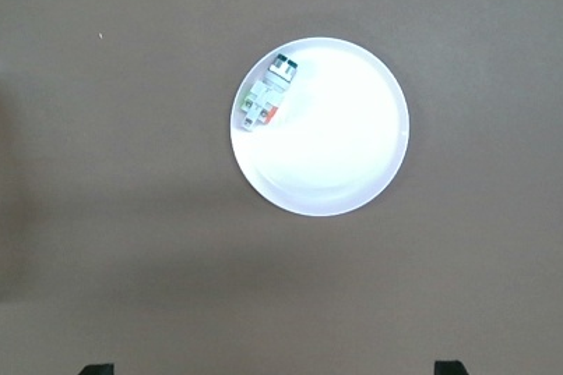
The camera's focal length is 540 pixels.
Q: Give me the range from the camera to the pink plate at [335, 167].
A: 0.575 m.
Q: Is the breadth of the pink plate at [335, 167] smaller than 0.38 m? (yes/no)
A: Yes.
